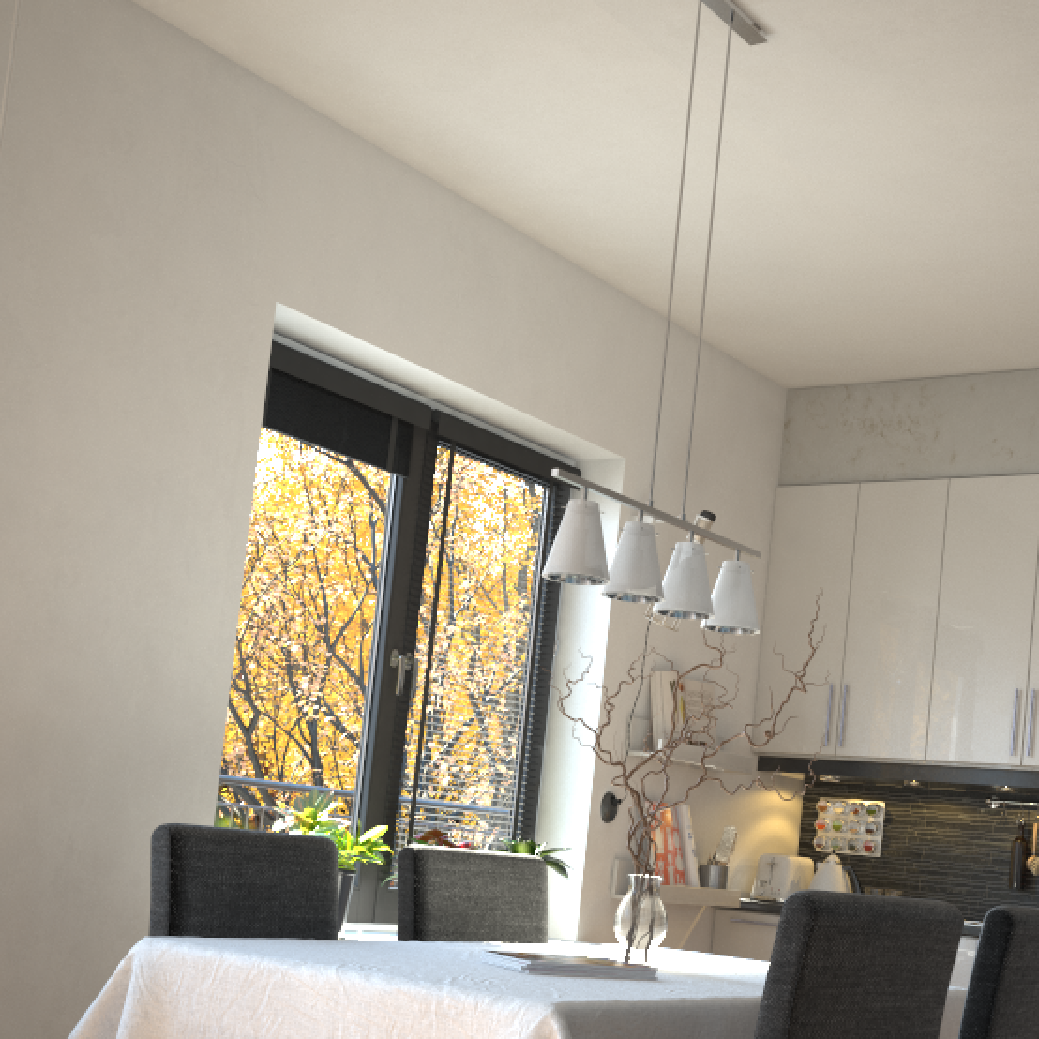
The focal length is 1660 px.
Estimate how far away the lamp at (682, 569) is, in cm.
542.6
